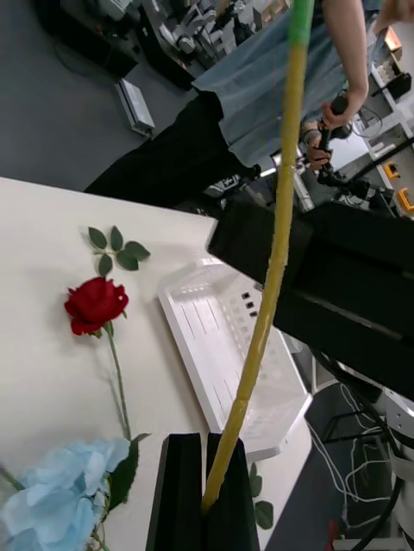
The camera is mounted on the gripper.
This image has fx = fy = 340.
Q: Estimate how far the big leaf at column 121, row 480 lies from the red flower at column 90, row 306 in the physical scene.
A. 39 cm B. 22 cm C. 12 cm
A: B
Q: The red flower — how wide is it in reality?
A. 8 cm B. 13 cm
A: A
